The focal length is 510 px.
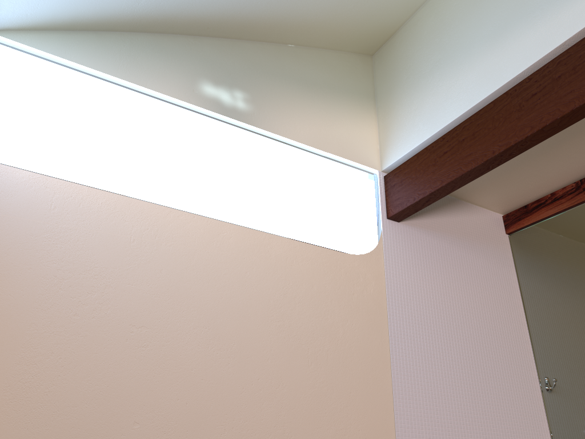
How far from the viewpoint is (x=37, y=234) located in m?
1.84

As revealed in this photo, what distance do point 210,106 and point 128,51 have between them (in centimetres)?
46

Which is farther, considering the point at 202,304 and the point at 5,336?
the point at 202,304

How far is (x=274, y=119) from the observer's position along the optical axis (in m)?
2.72

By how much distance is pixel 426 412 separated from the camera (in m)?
2.40

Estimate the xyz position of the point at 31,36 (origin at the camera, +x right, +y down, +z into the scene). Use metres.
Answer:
(-1.14, -0.89, 2.21)

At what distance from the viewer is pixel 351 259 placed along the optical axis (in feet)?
8.37

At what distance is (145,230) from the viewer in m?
2.06

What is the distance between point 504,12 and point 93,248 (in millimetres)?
2183

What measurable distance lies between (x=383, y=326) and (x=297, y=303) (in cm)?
48

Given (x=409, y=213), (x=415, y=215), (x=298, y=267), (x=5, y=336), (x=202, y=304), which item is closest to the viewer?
(x=5, y=336)

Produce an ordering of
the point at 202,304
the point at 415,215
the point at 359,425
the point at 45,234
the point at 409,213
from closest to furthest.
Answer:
1. the point at 45,234
2. the point at 202,304
3. the point at 359,425
4. the point at 409,213
5. the point at 415,215

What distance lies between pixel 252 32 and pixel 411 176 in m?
1.21

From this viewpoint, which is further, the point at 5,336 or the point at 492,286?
the point at 492,286

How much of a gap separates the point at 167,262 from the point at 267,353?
0.56m

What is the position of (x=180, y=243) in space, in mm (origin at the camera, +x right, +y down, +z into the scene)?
(-468, 17, 2109)

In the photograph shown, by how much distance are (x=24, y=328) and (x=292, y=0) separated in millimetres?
2093

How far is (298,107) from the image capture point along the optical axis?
2867mm

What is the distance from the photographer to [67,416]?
5.43 ft

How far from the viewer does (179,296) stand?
2.01 meters

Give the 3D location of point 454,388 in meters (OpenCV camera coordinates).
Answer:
(0.81, 0.75, 2.54)

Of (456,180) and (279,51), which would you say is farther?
(279,51)

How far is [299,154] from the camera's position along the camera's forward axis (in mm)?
2784
